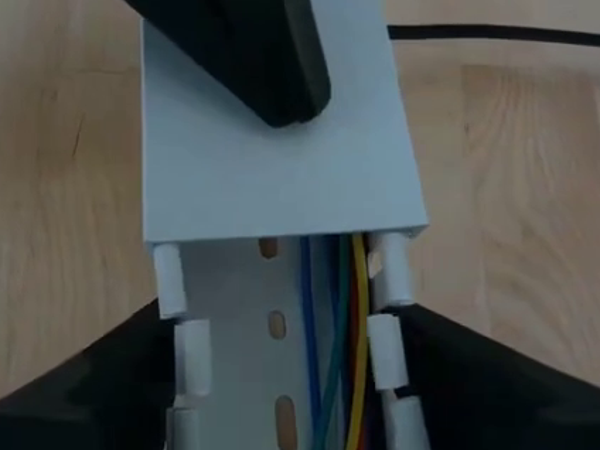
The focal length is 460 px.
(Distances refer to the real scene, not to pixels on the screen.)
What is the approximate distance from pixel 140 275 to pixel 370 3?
0.090m

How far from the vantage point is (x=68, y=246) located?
0.126m

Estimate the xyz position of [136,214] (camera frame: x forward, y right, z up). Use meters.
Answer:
(0.133, -0.049, 0.003)

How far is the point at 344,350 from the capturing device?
10.3 centimetres

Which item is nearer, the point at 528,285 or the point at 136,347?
the point at 136,347

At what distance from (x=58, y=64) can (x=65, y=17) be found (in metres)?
0.020

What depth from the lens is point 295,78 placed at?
83 millimetres

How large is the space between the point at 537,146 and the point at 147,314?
135 millimetres

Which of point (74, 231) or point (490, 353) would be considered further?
point (74, 231)

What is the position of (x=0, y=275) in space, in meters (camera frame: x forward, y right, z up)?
(0.121, -0.086, -0.014)

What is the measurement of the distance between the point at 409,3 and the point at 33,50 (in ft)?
0.438

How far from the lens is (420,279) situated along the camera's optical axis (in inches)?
5.43

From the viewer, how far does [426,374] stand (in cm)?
8.7

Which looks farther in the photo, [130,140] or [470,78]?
[470,78]

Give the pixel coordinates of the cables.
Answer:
[331, 385]

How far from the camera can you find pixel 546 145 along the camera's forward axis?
0.160 m

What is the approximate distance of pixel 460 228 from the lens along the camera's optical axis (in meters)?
0.145

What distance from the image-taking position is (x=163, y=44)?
0.091 m
